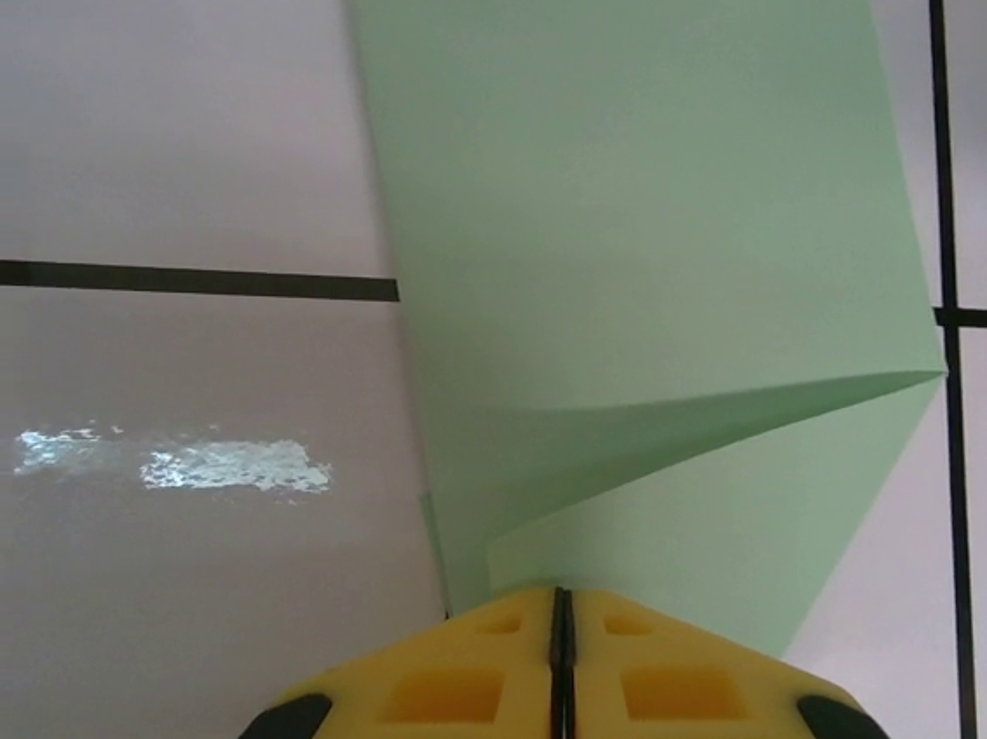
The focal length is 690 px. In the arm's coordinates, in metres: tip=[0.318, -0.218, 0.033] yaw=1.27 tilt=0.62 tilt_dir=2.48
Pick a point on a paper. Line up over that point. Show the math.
Paper: pixel (646, 196)
Where the gripper would land: (527, 584)
Gap right in the picture ≈ 0.022 m
Gap up in the picture ≈ 0.071 m
Picture right, in the arm's axes = (cos(yaw), sin(yaw)) = (cos(1.27), sin(1.27)) = (0.296, 0.955)
Picture up, in the arm's axes = (-sin(yaw), cos(yaw)) = (-0.955, 0.296)
Move = gap right * picture right + gap up * picture up = 0.022 * (0.296, 0.955) + 0.071 * (-0.955, 0.296) = (-0.061, 0.042) m
New position = tip + move = (0.318, -0.218) + (-0.061, 0.042) = (0.257, -0.176) m
Length of the move = sqrt((-0.061)^2 + 0.042^2) = 0.074 m
Lined up before moving (within 0.02 m)? 0.074 >= 0.02, so no
